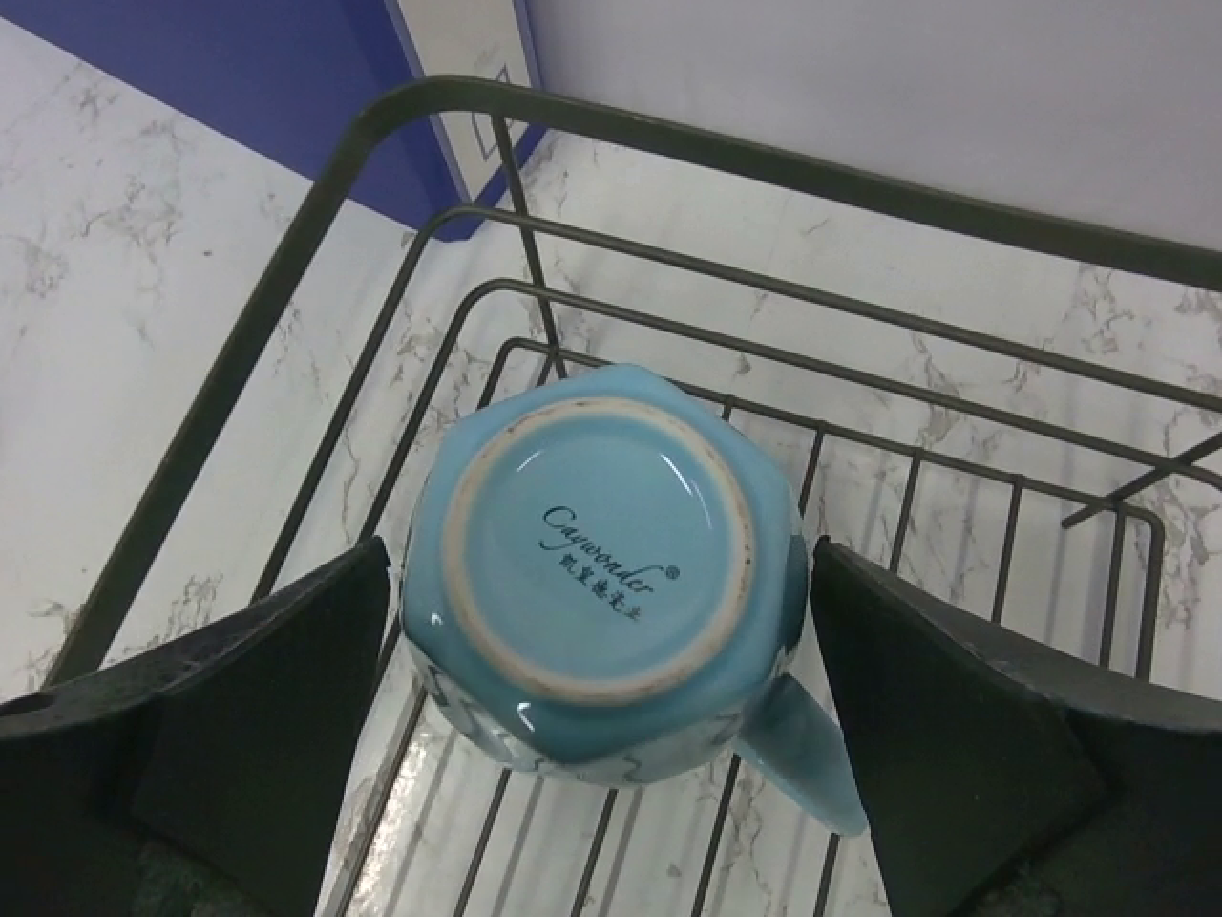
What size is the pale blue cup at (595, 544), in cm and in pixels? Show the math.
Actual span ≈ 6.4 cm
Opposite edges: (561, 383), (646, 781)
Span in the image = √((646 - 561)² + (781 - 383)²) = 407 px
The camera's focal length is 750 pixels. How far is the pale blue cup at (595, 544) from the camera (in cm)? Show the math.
Distance = focal length × actual span / span in the image = 750 × 6.4 / 407 = 11.8 cm
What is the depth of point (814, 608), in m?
0.147
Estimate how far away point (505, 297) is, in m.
0.281
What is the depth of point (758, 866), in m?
0.217
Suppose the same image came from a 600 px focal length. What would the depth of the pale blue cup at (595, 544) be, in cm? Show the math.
Distance = focal length × actual span / span in the image = 600 × 6.4 / 407 = 9.4 cm
